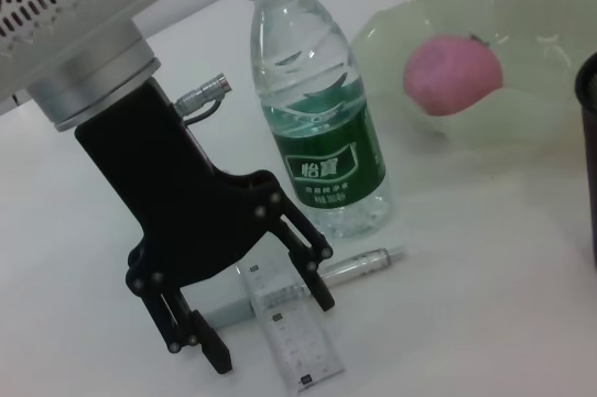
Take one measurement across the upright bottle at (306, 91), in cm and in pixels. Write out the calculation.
Physical size ≈ 5.8 cm
Opposite edges: (261, 107), (359, 74)
Size in pixels = √((359 - 261)² + (107 - 74)²) = 103 px
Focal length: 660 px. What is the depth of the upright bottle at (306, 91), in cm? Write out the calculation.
Depth = focal length · physical size / size in pixels = 660 · 5.8 / 103 = 37.2 cm
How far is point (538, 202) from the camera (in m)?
0.39
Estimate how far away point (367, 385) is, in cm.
33.0
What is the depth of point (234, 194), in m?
0.30
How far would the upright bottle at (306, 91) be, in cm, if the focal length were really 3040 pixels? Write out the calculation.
Depth = focal length · physical size / size in pixels = 3040 · 5.8 / 103 = 171.2 cm
